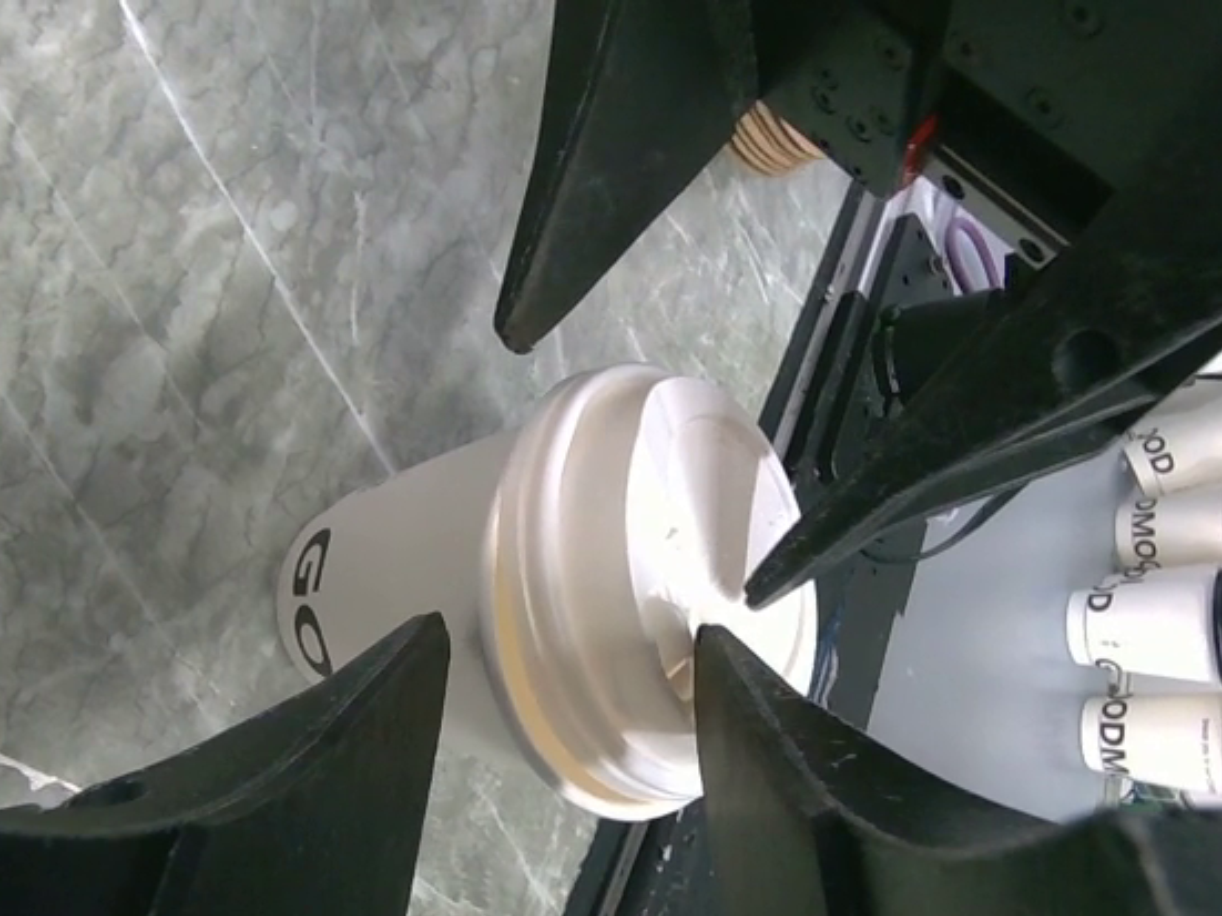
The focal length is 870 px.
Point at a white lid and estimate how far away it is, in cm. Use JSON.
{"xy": [646, 493], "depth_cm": 15.6}
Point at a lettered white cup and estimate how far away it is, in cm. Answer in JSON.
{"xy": [1209, 744], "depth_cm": 63.6}
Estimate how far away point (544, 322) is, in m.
0.195
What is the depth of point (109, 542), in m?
0.206
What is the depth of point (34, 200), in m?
0.198
